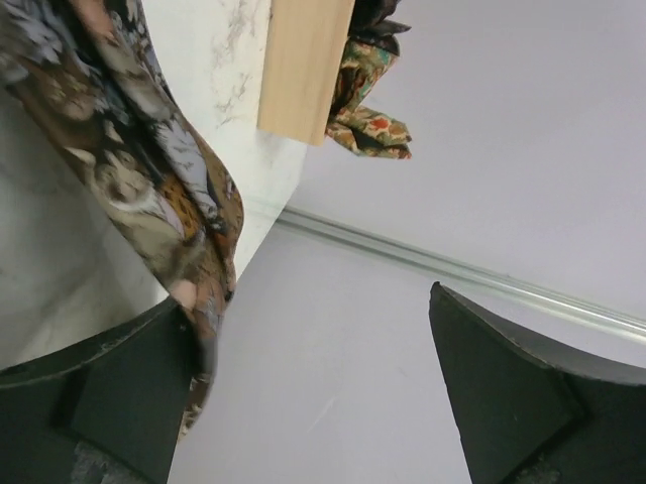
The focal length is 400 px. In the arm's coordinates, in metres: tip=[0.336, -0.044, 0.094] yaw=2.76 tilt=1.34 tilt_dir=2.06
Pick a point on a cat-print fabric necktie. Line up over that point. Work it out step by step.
Cat-print fabric necktie: pixel (79, 65)
Spot straight below the gripper: (99, 232)
Error right in the image ≈ 0.041 m, after correcting for the viewing angle (in raw pixels, the point is left of the landing spot)
Error up in the image ≈ 0.062 m
Image right, in the arm's axes = (cos(yaw), sin(yaw)) = (cos(2.76), sin(2.76)) = (-0.928, 0.372)
Image up, in the arm's axes = (-sin(yaw), cos(yaw)) = (-0.372, -0.928)
Move = error right × image right + error up × image up = 0.041 × (-0.928, 0.372) + 0.062 × (-0.372, -0.928) = (-0.061, -0.042) m
Goal = tip + move = (0.336, -0.044) + (-0.061, -0.042) = (0.275, -0.086) m
Length of the move = √((-0.061)² + (-0.042)²) = 0.074 m
Lined up already (within 0.02 m)? 0.074 ≥ 0.02, so no
